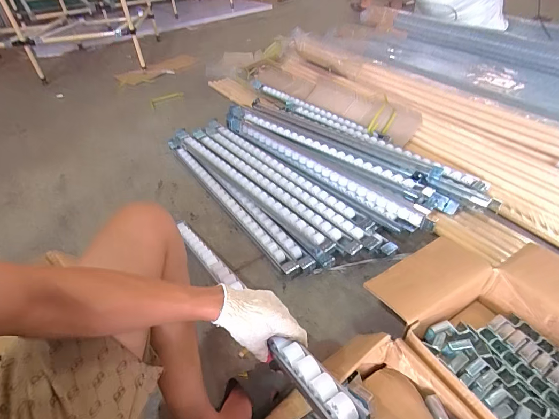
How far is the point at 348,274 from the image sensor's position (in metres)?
0.913

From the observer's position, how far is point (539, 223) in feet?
3.318

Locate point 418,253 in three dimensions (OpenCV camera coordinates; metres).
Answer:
(0.339, 0.108, 0.797)

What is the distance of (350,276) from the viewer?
910 mm

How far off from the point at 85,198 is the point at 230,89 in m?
1.167

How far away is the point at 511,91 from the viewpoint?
4.956 ft

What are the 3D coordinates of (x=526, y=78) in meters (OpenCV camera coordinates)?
(1.227, -0.651, 1.616)

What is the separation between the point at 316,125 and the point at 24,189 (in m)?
1.289

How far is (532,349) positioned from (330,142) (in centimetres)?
81.7

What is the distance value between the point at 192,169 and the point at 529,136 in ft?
4.184

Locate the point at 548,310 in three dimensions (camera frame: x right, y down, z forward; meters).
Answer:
(0.575, 0.215, 0.696)

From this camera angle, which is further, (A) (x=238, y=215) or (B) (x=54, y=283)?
(A) (x=238, y=215)

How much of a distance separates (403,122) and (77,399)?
132.6 centimetres

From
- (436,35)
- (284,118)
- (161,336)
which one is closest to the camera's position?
(161,336)

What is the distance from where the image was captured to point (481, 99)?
1.374m

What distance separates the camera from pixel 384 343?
0.645 metres

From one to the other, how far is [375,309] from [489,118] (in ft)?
3.110

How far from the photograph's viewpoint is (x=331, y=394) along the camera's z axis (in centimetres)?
41.3

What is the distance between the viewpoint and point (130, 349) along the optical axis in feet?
1.454

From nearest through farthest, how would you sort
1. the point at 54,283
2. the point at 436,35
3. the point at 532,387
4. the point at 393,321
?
the point at 54,283 < the point at 532,387 < the point at 393,321 < the point at 436,35

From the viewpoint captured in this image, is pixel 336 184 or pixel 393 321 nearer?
pixel 393 321

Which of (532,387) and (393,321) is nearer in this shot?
(532,387)

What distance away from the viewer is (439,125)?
4.216 ft
